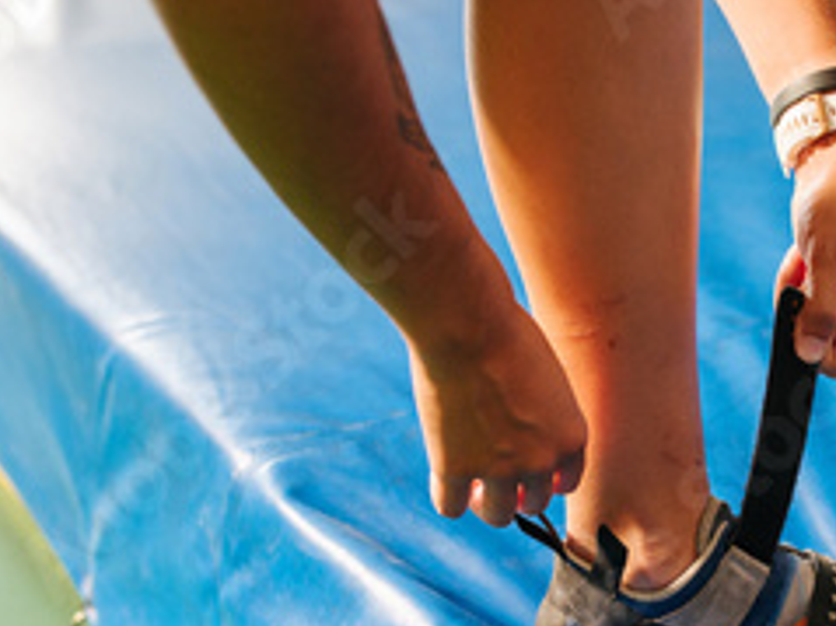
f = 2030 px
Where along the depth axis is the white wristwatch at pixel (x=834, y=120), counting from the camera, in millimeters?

approximately 1091 mm

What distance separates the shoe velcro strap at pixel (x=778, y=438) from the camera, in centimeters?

approximately 105.4 cm

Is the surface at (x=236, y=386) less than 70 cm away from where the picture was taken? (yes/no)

no

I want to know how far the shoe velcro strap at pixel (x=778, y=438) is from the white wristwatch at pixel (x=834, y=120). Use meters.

approximately 0.179 m

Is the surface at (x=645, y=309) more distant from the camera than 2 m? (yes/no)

no

